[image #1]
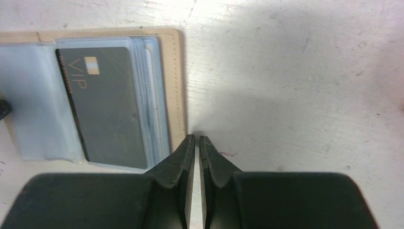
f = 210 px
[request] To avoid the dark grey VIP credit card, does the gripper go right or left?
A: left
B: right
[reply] B
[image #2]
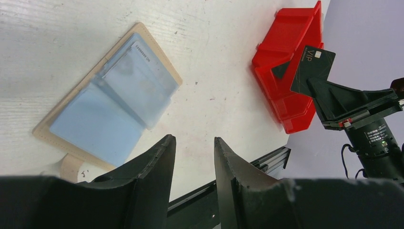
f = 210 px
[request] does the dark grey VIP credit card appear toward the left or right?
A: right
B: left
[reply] A
